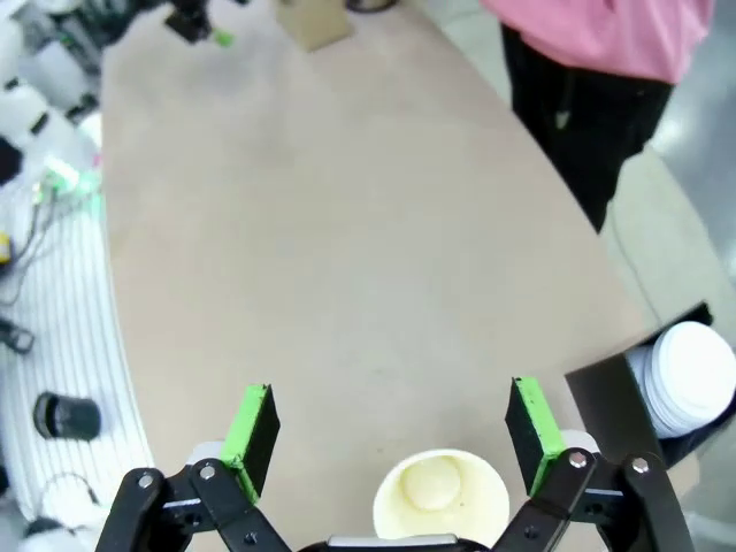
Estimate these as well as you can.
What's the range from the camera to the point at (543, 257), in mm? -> 460 mm
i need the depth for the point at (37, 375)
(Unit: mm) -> 629 mm
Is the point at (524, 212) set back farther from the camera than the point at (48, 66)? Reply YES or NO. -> NO
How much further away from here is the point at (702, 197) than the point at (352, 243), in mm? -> 902 mm
